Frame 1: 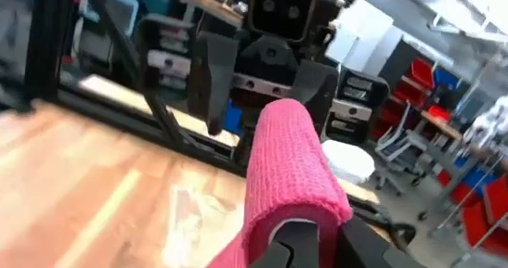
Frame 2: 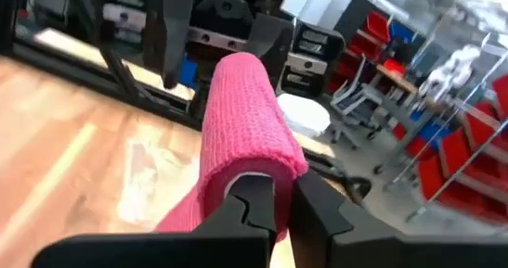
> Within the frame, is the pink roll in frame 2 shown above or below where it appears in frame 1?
Above.
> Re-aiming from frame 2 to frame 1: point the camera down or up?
Up.
